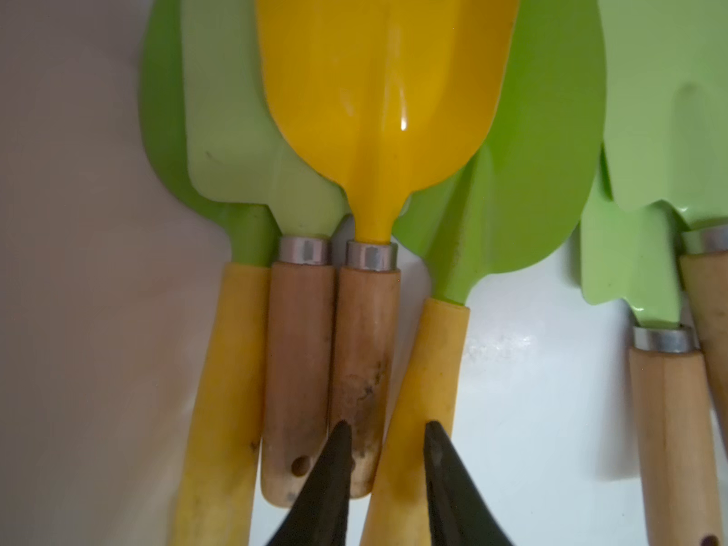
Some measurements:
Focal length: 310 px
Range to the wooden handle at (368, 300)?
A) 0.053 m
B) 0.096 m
B)
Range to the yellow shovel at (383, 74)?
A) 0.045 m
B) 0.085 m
B)
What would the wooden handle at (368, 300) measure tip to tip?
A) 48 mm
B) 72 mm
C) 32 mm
B)
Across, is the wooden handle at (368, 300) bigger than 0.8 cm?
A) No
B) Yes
B)
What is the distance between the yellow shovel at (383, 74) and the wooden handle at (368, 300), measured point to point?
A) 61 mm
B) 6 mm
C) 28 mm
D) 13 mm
A)
